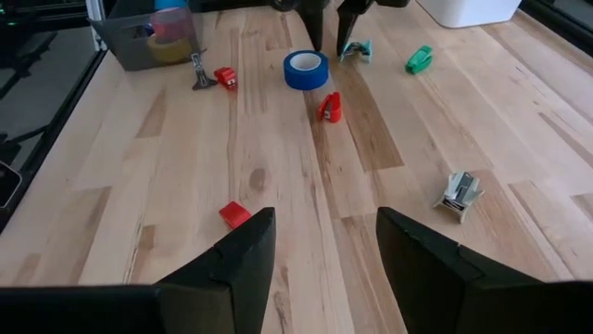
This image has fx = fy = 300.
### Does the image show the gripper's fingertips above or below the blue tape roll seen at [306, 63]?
below

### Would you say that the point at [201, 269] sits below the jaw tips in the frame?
yes

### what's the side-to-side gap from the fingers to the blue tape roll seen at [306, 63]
left by 0.6 centimetres

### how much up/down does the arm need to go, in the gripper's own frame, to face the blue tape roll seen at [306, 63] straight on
up by 4.3 centimetres

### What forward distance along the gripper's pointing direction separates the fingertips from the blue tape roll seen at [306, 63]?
35.6 centimetres

